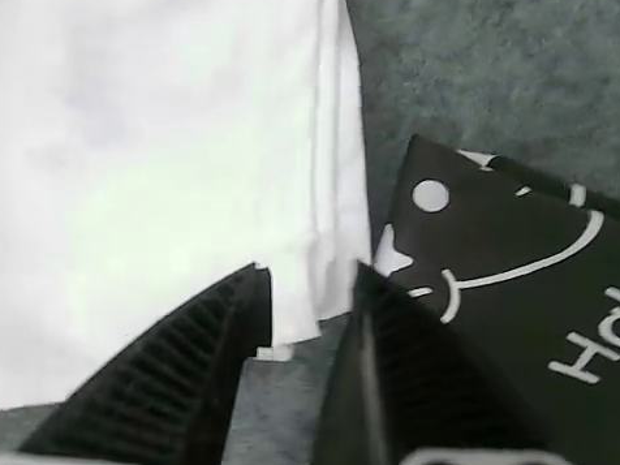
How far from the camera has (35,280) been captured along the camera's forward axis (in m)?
0.20

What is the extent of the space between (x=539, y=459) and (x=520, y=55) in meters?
0.16

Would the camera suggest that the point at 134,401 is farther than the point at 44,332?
No

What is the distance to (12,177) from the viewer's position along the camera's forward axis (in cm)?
19.5

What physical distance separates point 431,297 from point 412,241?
0.02 metres

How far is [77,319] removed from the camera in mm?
197

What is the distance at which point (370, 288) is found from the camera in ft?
0.41

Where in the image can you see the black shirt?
[550,289]

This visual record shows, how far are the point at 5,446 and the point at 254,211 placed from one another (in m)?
0.13

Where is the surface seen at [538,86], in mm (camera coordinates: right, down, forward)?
(79, -50, 203)

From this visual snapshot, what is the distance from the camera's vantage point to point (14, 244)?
7.79 inches

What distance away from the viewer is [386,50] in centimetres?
19.6

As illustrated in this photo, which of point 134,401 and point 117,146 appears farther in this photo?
point 117,146

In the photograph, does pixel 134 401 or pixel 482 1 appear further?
pixel 482 1

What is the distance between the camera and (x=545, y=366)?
0.21 meters

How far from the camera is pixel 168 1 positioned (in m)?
0.18

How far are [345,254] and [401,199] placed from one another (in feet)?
0.08

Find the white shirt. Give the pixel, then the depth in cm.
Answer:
[94,133], 19.2 cm

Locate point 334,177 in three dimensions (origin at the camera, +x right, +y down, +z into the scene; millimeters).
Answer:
(8, -18, 192)
